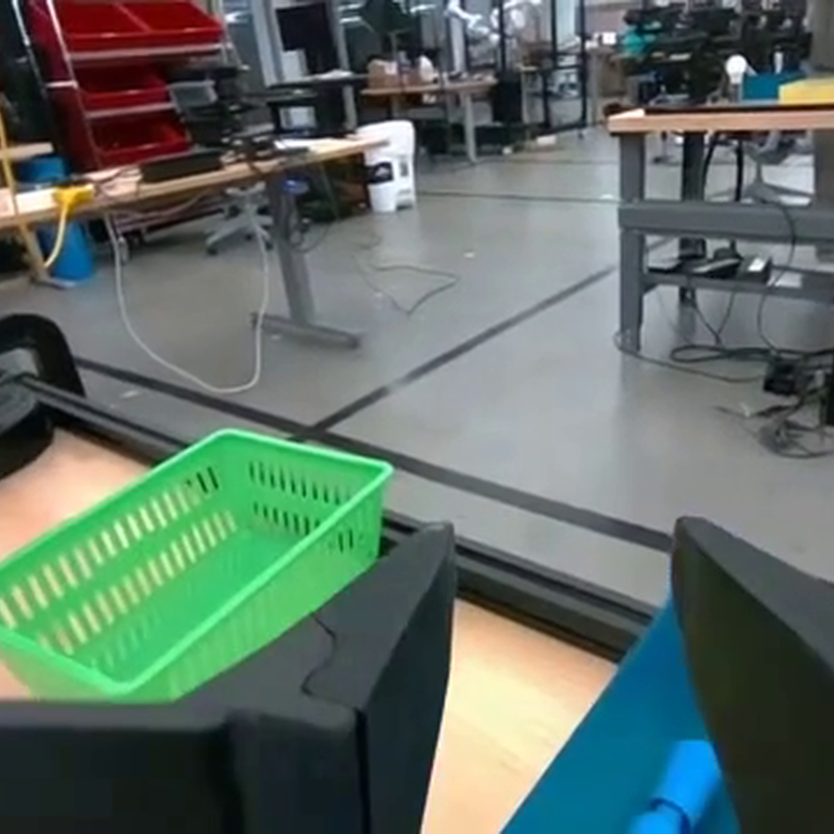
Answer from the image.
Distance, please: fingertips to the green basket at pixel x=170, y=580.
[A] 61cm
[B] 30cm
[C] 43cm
[B] 30cm
